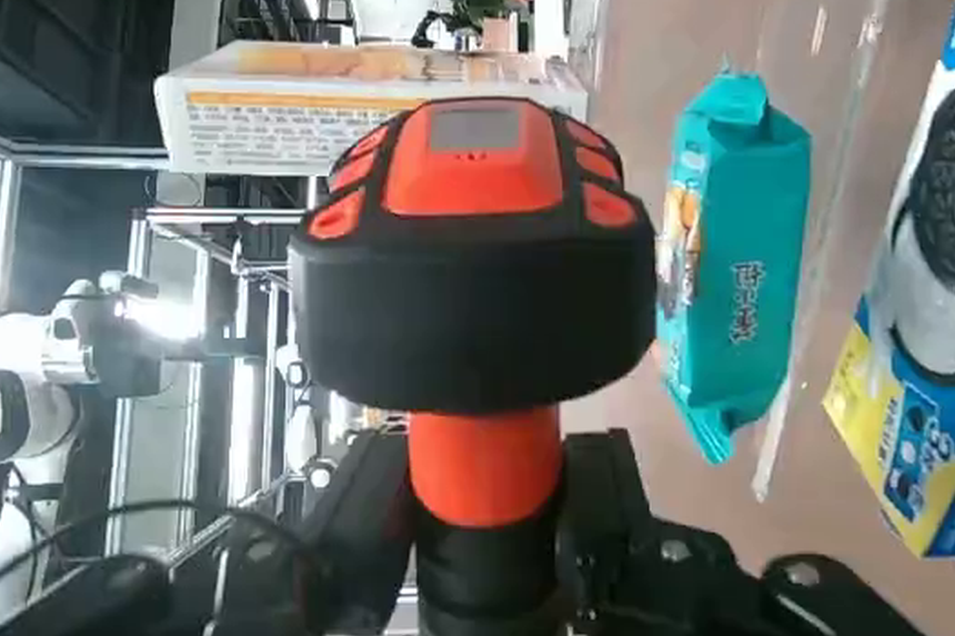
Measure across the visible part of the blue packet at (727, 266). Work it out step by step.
Actual size ~ 12.2 cm
Edge pixels: (705, 455), (750, 75)
Size in pixels = sqrt((750 - 705)**2 + (455 - 75)**2) = 383 px
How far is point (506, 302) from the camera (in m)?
0.090
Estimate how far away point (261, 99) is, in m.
0.252
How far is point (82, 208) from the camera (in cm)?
444.2
